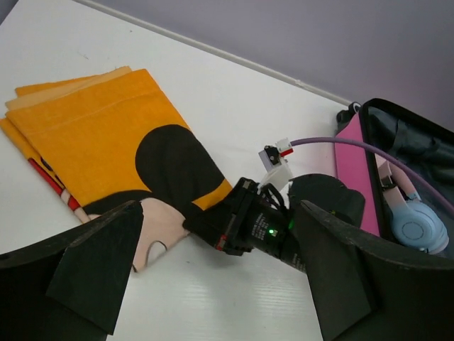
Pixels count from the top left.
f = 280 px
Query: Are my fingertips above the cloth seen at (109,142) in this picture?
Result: No.
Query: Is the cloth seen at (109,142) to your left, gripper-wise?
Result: yes
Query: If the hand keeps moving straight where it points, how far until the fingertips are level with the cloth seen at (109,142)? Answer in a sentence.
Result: Moving straight along its axis, the tool tip reaches the level of the cloth seen at (109,142) after 21.7 centimeters.
